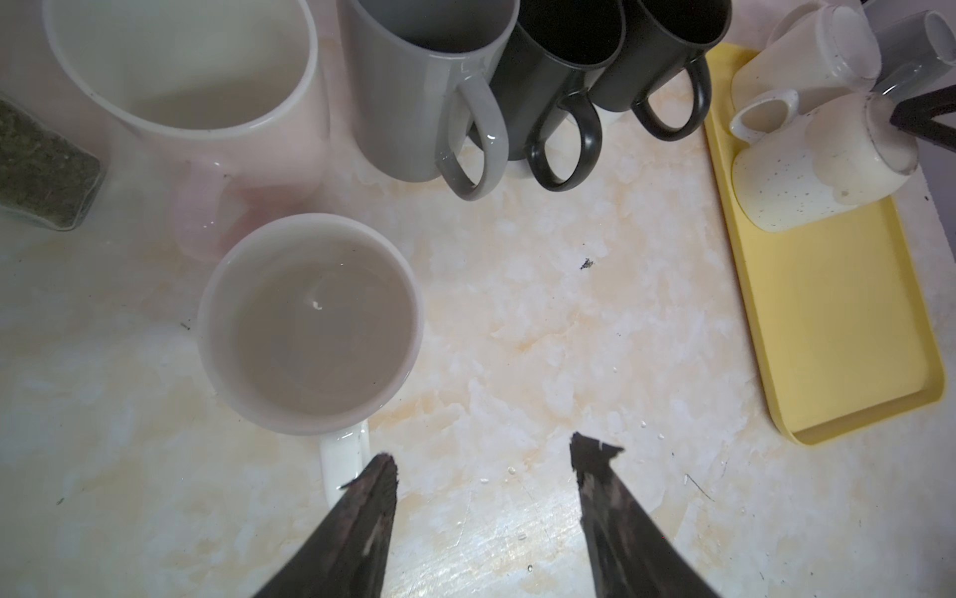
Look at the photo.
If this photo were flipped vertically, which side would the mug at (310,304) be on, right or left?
Left

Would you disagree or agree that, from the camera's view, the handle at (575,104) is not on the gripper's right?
Disagree

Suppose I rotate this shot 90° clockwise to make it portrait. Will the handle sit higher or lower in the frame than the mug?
Lower

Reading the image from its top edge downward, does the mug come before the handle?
No

